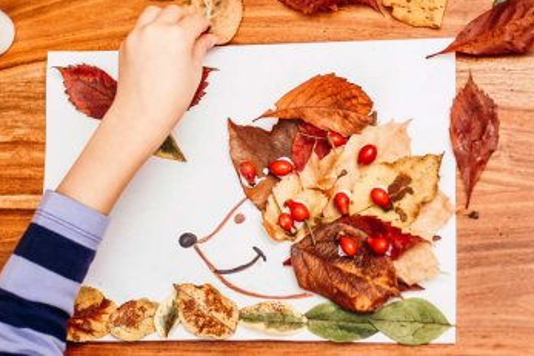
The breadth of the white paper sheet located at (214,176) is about 12.0 inches.
